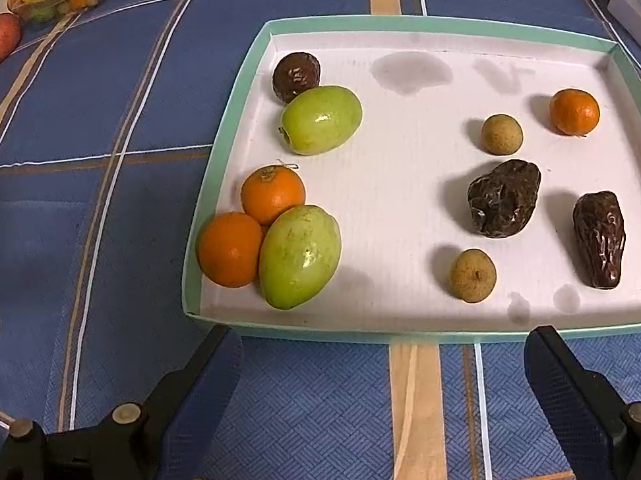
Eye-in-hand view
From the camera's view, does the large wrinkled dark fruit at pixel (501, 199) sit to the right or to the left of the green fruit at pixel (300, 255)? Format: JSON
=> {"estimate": "right"}
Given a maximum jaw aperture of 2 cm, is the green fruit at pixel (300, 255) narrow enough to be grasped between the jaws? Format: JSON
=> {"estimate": false}
